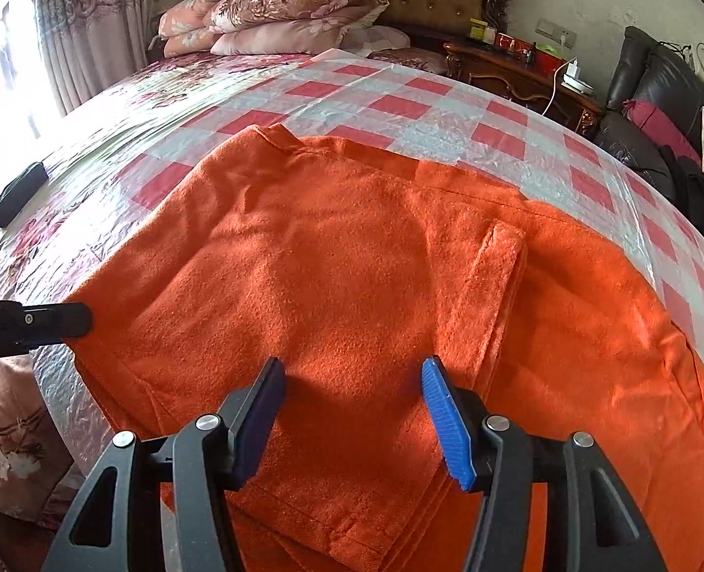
<question>Give a pixel on the orange fleece pants, and its distance along the optical axis in m. Answer in JSON.</question>
<answer>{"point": [352, 280], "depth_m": 0.14}</answer>
<question>How far would I have to move to get from the spot at pixel x=314, y=280 to the spot at pixel x=560, y=78 in a straight line? (Unit: m) Answer in JSON.</question>
<answer>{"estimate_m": 1.19}</answer>
<question>Need depth of the wooden nightstand from the camera. (Unit: m) Answer in JSON.</question>
<answer>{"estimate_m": 0.69}</answer>
<question>From the camera, how far is the spot at pixel x=500, y=193? (Unit: m) Answer in JSON.</question>
<answer>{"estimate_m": 0.17}</answer>
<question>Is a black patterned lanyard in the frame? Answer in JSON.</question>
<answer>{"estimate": false}</answer>
